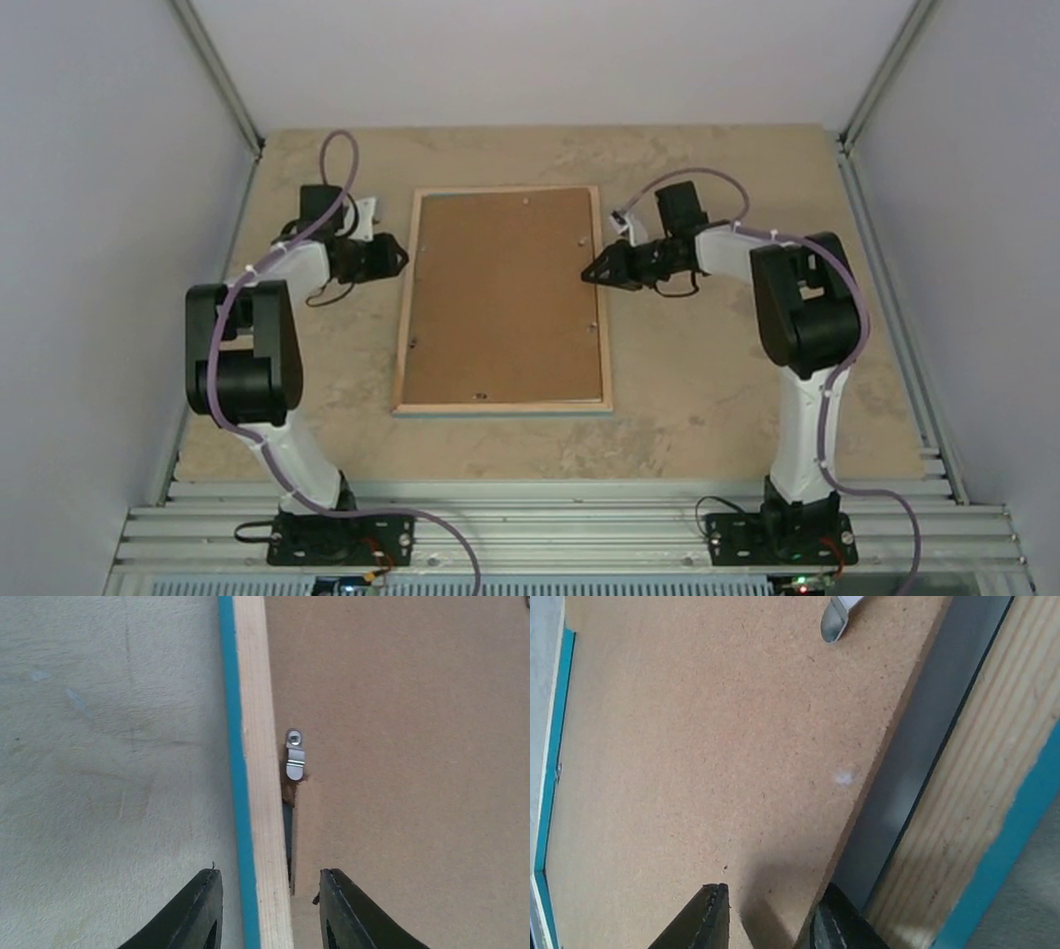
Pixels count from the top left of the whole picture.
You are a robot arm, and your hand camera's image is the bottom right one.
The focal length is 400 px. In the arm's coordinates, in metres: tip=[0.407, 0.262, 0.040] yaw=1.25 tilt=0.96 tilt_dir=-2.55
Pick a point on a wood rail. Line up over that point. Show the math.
Wood rail: pixel (993, 760)
Spot straight below the gripper: (795, 901)
Error right in the image ~ 0.040 m
Error up in the image ~ 0.034 m
Image right, in the arm's axes = (cos(yaw), sin(yaw)) = (cos(1.25), sin(1.25)) = (0.315, 0.949)
Image up, in the arm's axes = (-sin(yaw), cos(yaw)) = (-0.949, 0.315)
Move = error right * image right + error up * image up = 0.040 * (0.315, 0.949) + 0.034 * (-0.949, 0.315) = (-0.020, 0.049) m
New position = tip + move = (0.407, 0.262) + (-0.020, 0.049) = (0.387, 0.311) m
Length of the move = sqrt((-0.020)**2 + 0.049**2) = 0.053 m
Lined up already (within 0.02 m)? 0.053 >= 0.02, so no
